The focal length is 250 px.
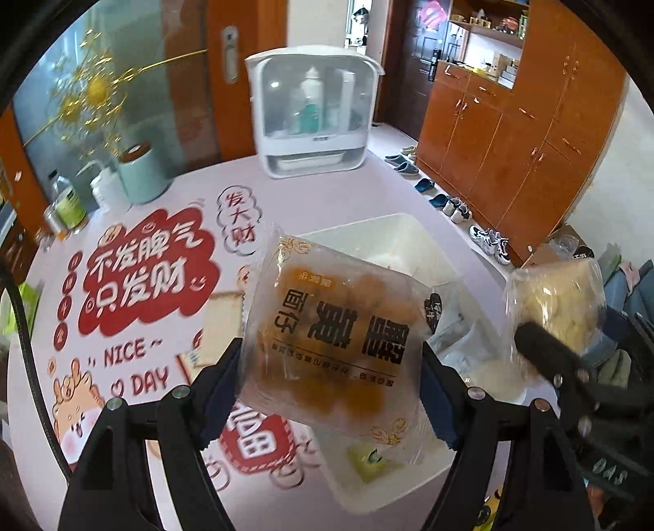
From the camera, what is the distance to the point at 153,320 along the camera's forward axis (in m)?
0.319

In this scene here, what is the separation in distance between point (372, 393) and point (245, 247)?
369mm

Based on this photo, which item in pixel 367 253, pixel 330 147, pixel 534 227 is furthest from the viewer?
pixel 534 227

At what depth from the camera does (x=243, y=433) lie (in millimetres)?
246

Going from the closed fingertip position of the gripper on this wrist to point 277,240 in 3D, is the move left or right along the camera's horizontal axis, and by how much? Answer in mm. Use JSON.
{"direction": "left", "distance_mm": 23}

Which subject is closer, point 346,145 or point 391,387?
point 391,387

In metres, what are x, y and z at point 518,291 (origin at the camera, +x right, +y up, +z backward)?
(0.095, -0.007, -0.097)

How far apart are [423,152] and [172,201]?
2076 millimetres

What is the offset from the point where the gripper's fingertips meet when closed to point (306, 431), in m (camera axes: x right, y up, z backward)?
(-0.021, -0.147, -0.125)

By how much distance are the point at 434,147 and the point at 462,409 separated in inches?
86.89

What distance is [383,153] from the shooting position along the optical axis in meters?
2.165

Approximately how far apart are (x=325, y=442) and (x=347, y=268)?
235 millimetres

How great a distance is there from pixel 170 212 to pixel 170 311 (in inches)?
10.06

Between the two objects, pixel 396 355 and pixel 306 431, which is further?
pixel 306 431

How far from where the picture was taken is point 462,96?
1264mm

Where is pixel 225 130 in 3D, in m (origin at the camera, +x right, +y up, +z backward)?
(-0.262, 0.385, -0.540)

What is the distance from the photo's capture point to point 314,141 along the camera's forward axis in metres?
0.462

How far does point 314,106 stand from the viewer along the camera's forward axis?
44.1 centimetres

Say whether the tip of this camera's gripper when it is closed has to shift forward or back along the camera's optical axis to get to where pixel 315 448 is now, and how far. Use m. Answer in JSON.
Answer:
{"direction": "forward", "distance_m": 0.112}

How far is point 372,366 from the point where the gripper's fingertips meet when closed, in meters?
0.040

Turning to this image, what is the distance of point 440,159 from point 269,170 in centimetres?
179.3

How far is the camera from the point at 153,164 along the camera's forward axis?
44.1 centimetres

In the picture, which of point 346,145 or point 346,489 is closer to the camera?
point 346,489

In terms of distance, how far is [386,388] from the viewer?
93 mm

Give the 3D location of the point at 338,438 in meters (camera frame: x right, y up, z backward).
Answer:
(0.015, -0.186, -0.247)

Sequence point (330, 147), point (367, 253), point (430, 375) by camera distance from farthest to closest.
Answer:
point (330, 147), point (367, 253), point (430, 375)

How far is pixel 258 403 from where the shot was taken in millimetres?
94
